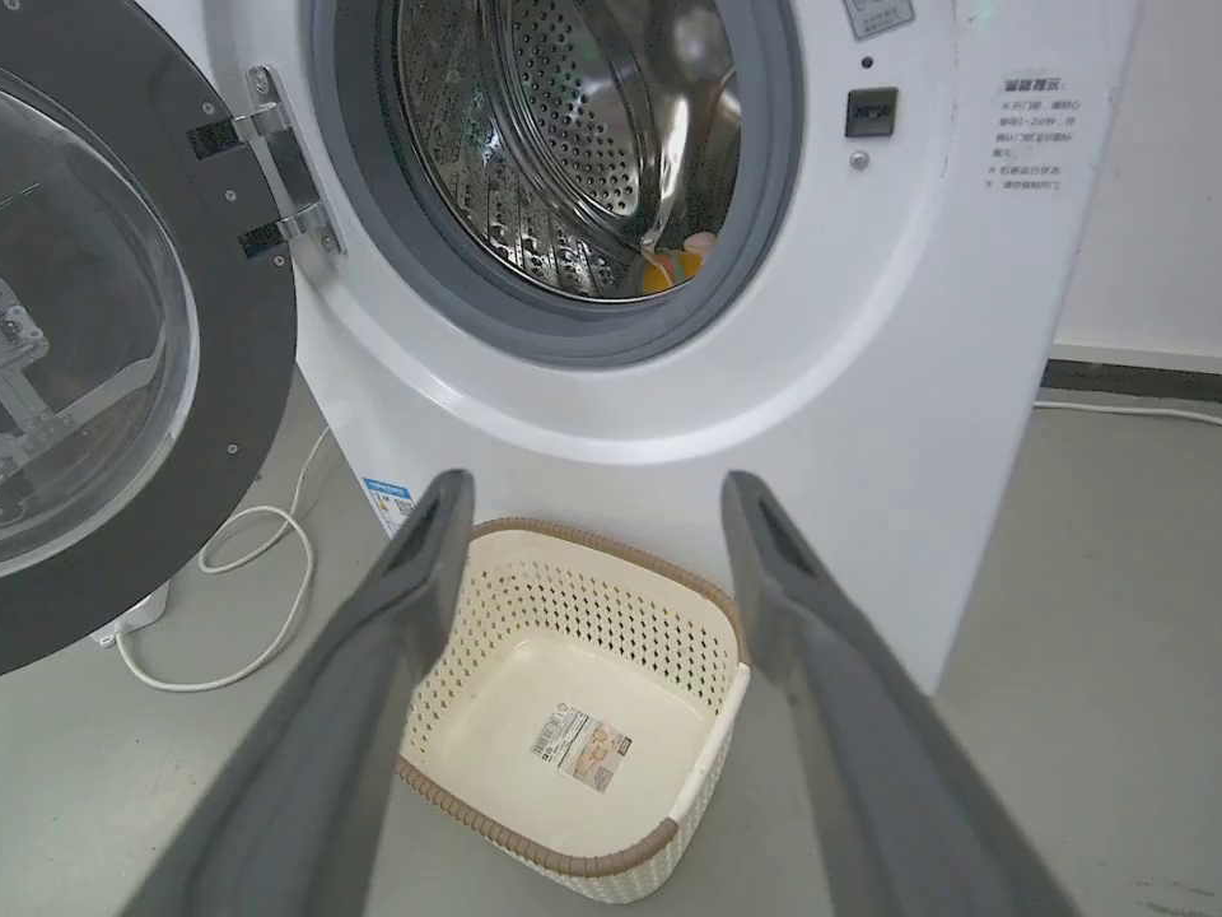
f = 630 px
What distance is there between the printed label at (579, 743) and the machine at (783, 208)? Roughly is fine. Tell me briefly.
0.47 m or so.
For my lab report, what is the width of the printed label at (579, 743)? Roughly is fine. Tell me briefly.
My estimate is 0.05 m.
how far away is the machine at (783, 208) from the camera in this shot
Roughly is fine. Tell me briefly.
Roughly 0.35 m.
What's the camera depth reading for the printed label at (579, 743)? Roughly is fine. Tell me briefly.
Roughly 0.57 m.
Give me a length estimate for the printed label at (579, 743). Roughly is fine. Tell me briefly.
0.08 m end to end.
